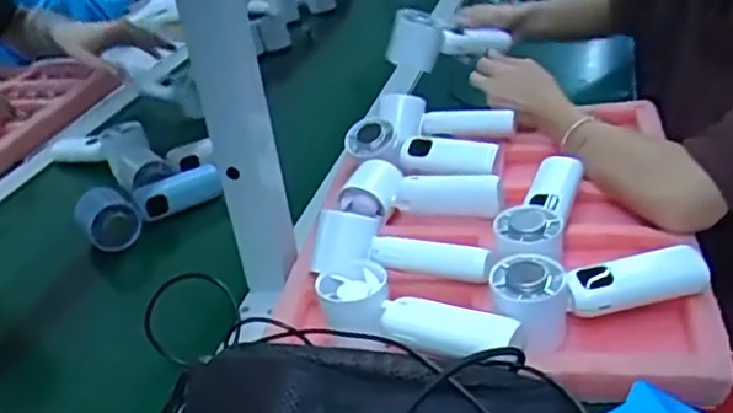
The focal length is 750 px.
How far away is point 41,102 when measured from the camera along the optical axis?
1.154m

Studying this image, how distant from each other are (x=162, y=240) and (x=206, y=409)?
1.268 feet

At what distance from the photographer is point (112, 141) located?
92.4 centimetres

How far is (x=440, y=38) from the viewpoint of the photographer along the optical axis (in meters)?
0.878

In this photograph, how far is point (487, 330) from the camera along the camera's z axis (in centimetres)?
53.7

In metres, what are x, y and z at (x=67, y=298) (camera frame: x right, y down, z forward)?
(-0.464, 0.142, 1.169)

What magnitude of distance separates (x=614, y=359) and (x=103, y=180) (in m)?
0.740

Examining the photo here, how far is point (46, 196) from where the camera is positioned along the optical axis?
3.405 feet

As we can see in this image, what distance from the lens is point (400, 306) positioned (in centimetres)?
55.8

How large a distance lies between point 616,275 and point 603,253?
4.16 inches

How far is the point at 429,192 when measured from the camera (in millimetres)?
692

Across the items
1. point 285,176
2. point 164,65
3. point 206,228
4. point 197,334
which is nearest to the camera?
point 197,334

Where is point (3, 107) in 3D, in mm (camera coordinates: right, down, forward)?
(-507, -138, 1051)

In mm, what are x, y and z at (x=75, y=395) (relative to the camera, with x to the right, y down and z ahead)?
(-453, 294, 1175)

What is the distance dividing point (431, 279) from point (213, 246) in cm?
32.9

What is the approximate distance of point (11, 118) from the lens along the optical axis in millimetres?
1080

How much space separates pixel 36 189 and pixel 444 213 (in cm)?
61.9

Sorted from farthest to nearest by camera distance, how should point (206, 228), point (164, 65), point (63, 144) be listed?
point (164, 65) → point (63, 144) → point (206, 228)

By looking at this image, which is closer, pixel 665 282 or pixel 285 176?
pixel 665 282

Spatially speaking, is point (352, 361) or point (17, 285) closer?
point (352, 361)

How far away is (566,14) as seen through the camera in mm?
969

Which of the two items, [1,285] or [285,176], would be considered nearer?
[285,176]

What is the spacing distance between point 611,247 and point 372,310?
0.229 meters
